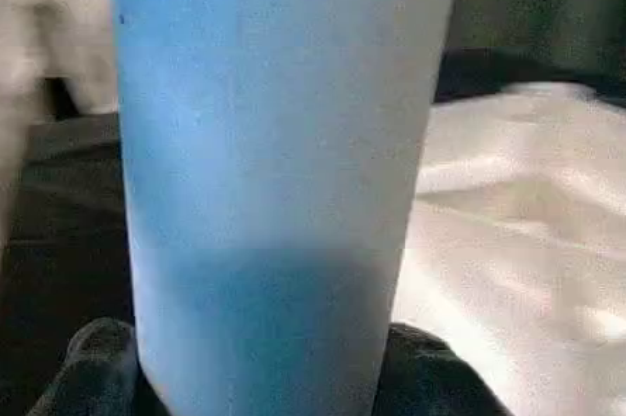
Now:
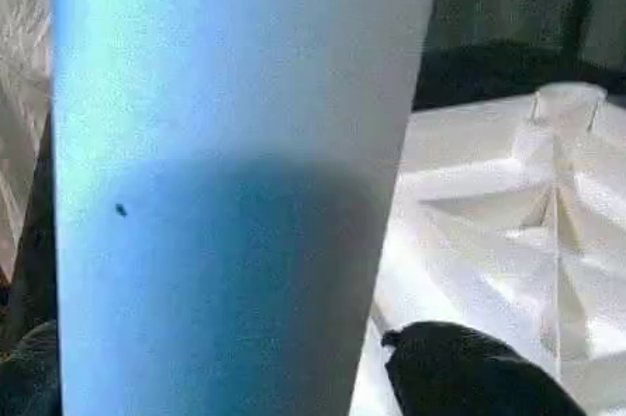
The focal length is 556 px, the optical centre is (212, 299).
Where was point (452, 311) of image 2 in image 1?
[455, 300]
